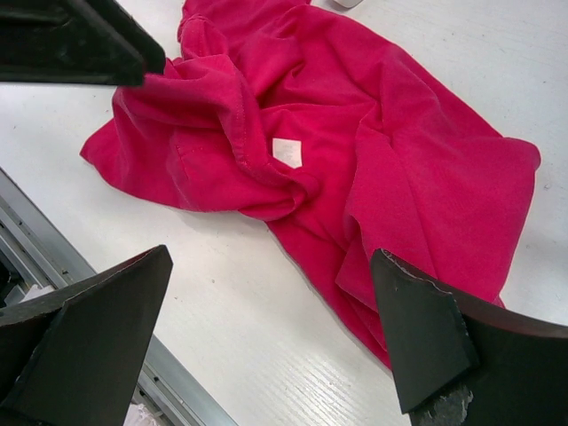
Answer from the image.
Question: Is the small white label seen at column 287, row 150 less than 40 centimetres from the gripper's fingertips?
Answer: yes

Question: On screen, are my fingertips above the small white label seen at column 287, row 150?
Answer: no

